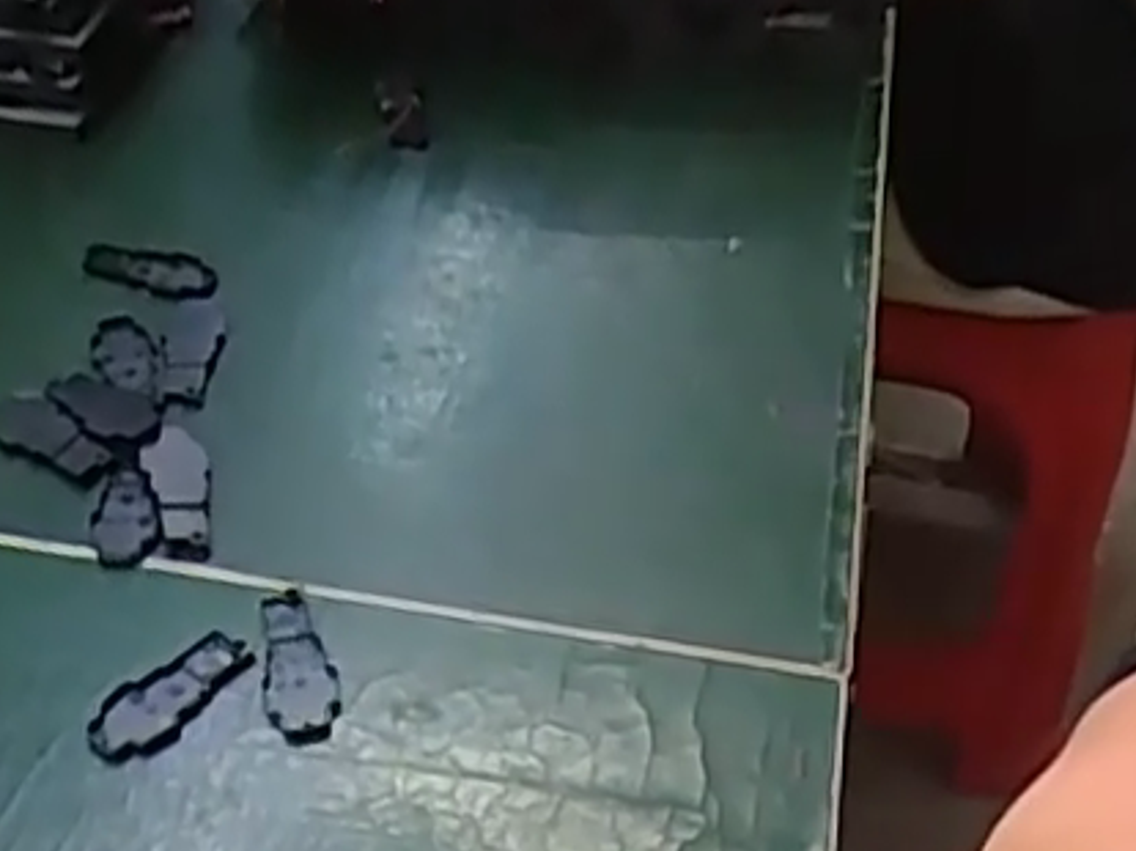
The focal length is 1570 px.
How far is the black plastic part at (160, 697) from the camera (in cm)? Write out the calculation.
Opposite edges: (89, 749), (253, 653)
Physical span: about 4.1 cm
Span in pixels = sqrt((253 - 89)^2 + (749 - 653)^2) = 190 px
Distance = focal length * physical span / span in pixels = 1570 * 4.1 / 190 = 33.9 cm
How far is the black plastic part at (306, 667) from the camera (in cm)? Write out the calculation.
Opposite edges: (295, 589), (297, 746)
Physical span: about 3.4 cm
Span in pixels = sqrt((297 - 295)^2 + (746 - 589)^2) = 157 px
Distance = focal length * physical span / span in pixels = 1570 * 3.4 / 157 = 34.0 cm
